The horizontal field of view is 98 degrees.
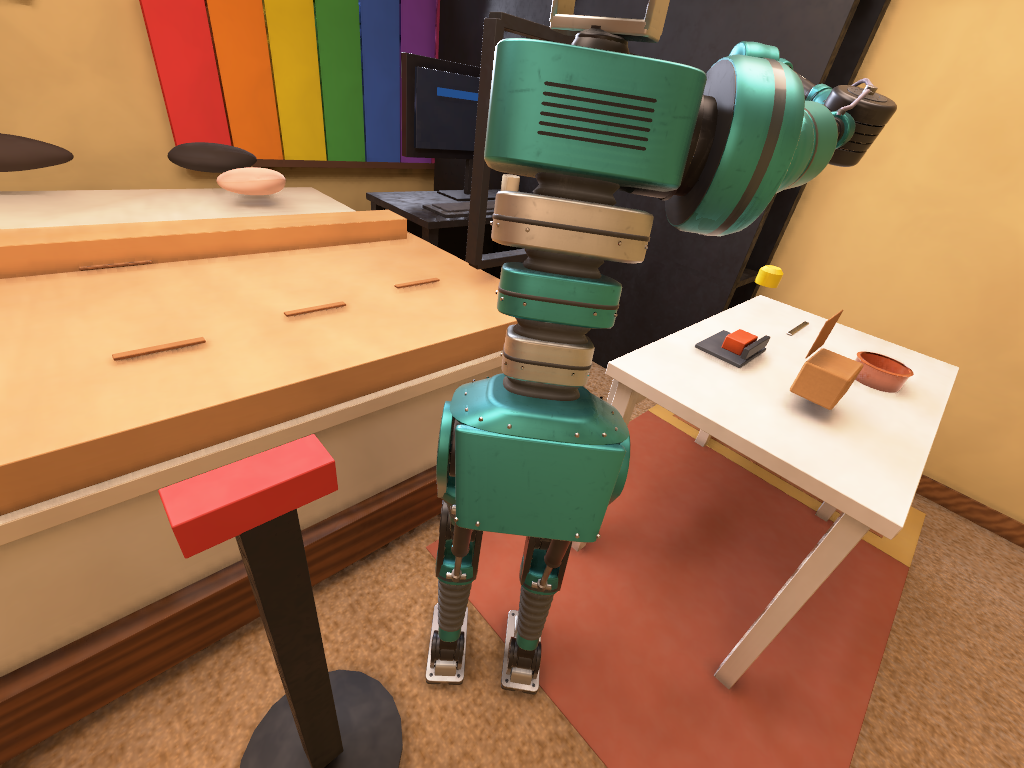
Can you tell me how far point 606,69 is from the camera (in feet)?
1.44

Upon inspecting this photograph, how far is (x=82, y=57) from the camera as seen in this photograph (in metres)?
1.99

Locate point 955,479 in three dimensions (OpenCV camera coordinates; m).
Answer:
(1.843, 0.397, 1.838)

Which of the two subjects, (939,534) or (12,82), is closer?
(939,534)

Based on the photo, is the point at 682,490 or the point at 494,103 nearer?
the point at 494,103

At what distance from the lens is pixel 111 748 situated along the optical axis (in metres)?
0.90

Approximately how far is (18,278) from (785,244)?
2.70 m

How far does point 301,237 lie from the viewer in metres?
1.55

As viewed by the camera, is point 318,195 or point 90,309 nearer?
point 90,309

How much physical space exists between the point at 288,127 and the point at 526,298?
108.90 inches

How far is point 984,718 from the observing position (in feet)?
3.87

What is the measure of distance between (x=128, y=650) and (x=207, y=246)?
109.5 centimetres

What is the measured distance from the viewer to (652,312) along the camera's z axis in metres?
2.18

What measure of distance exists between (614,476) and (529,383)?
161 millimetres

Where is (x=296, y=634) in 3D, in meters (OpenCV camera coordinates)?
(-0.305, 0.355, 0.626)

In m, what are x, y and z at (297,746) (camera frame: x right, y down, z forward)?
(-0.443, 0.748, 0.913)

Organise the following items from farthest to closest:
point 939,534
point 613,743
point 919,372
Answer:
point 939,534 > point 919,372 > point 613,743

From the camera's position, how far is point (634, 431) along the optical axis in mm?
2034

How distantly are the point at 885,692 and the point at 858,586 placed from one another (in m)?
0.35

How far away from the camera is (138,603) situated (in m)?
0.91

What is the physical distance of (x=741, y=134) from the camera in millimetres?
447

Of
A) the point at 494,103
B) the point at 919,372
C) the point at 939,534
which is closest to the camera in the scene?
the point at 494,103

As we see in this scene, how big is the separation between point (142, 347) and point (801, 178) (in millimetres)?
1235
